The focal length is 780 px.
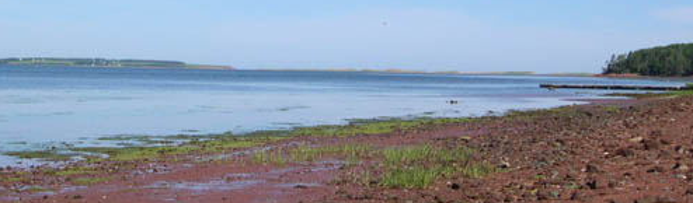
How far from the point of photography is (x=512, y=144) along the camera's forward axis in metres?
21.1

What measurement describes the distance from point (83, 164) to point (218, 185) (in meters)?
5.17

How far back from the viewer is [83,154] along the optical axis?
70.4 feet

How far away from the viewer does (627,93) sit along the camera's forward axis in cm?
7509

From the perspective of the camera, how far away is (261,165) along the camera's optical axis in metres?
18.3

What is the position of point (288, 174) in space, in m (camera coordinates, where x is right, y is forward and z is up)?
(-1.27, 16.95, -1.58)

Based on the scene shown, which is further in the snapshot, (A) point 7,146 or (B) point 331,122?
(B) point 331,122

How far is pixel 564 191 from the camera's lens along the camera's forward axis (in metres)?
12.3

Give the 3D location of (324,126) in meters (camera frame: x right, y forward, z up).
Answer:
(-0.93, 33.19, -1.07)

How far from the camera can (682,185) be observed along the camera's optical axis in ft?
39.1

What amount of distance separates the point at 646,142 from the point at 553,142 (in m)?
4.11

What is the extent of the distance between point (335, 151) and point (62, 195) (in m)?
8.47

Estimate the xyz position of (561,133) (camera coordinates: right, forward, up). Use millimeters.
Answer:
(6363, 23662, -959)

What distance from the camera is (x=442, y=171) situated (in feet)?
50.5

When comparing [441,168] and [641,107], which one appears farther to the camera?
[641,107]

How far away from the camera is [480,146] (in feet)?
70.2

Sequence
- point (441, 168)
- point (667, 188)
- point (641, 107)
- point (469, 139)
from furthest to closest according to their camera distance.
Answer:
1. point (641, 107)
2. point (469, 139)
3. point (441, 168)
4. point (667, 188)

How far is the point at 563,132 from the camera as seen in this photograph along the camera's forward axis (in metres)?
24.3

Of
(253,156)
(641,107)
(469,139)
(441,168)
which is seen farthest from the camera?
(641,107)

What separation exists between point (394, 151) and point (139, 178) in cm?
627

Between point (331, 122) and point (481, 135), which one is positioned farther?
point (331, 122)

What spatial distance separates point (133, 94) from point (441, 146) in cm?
5049

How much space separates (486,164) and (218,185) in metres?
5.49
